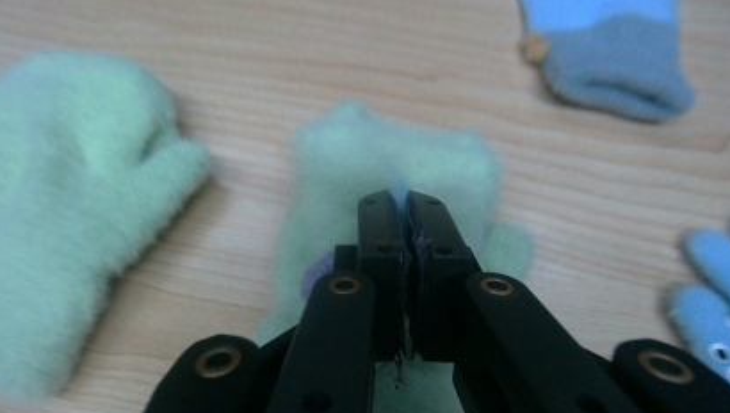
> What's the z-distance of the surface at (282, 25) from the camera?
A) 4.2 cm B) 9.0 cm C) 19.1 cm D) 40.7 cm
C) 19.1 cm
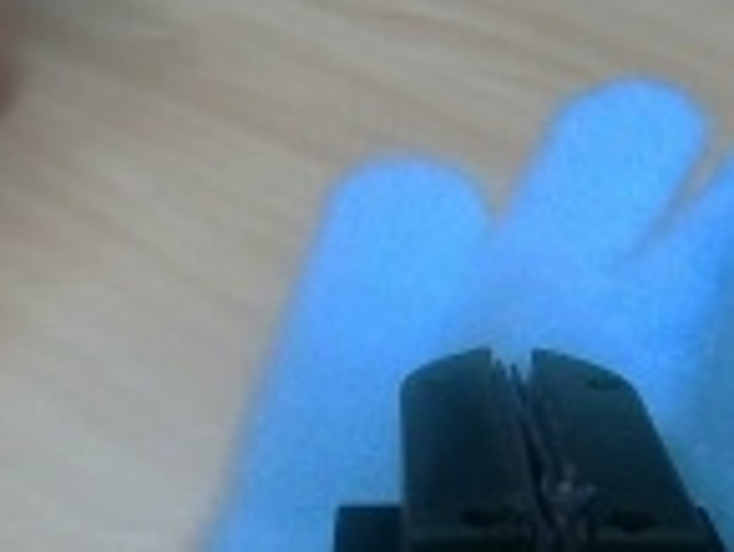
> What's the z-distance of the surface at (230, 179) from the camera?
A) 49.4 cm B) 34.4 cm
B) 34.4 cm
